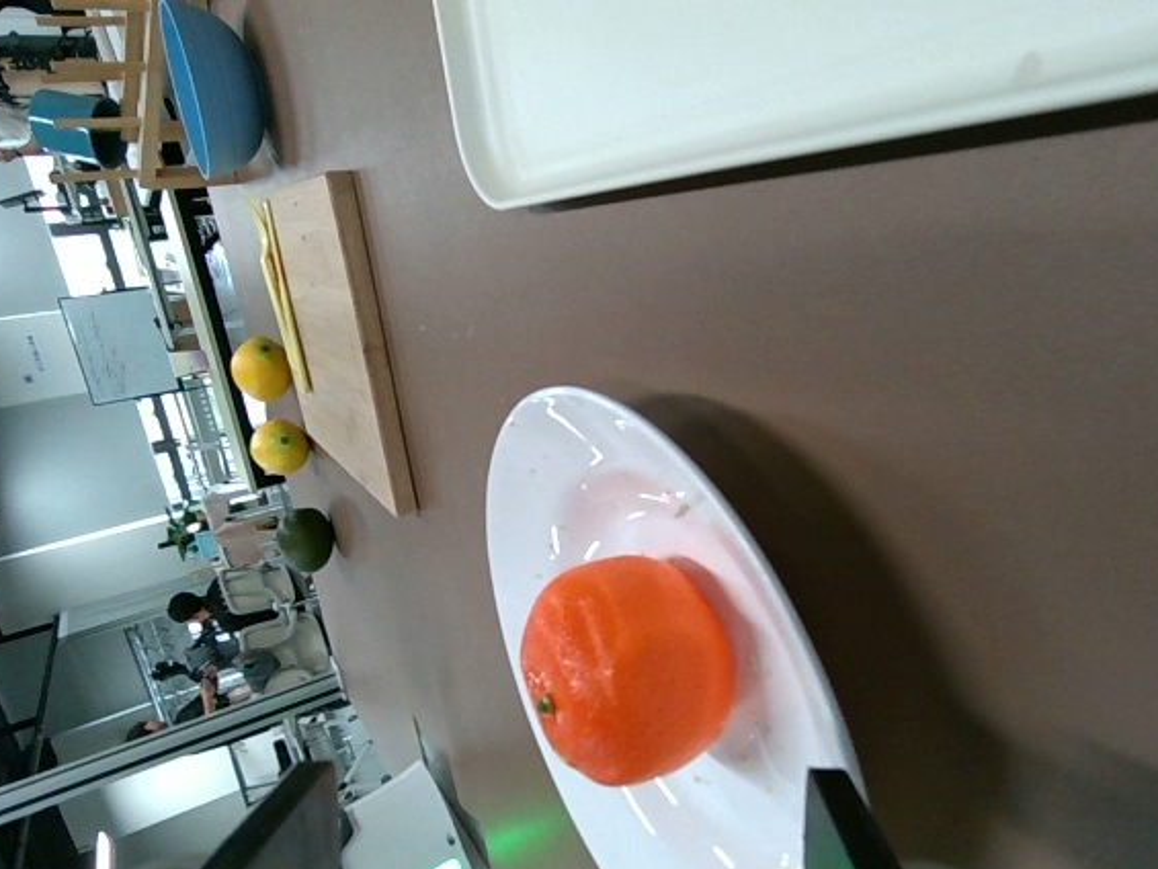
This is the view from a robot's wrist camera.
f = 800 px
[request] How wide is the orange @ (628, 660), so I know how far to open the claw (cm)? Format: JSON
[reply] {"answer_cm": 6.3}
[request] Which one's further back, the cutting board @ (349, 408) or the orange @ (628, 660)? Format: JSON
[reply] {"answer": "cutting board"}
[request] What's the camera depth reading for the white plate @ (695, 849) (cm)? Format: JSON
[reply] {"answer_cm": 29.1}
